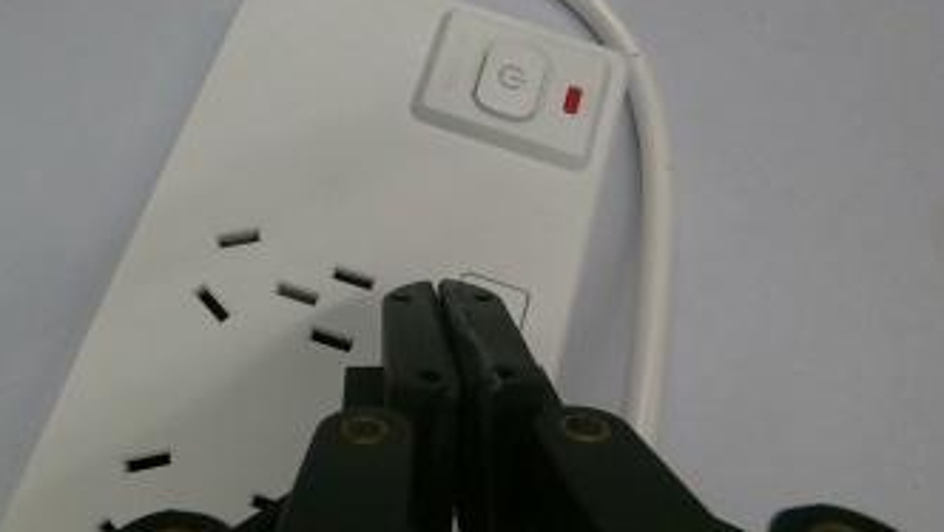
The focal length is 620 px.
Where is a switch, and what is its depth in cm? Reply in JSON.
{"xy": [510, 83], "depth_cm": 12.8}
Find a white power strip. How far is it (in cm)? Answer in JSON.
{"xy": [388, 157], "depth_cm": 12.4}
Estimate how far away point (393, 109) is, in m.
0.127
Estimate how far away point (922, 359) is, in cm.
14.6
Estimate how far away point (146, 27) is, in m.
0.157
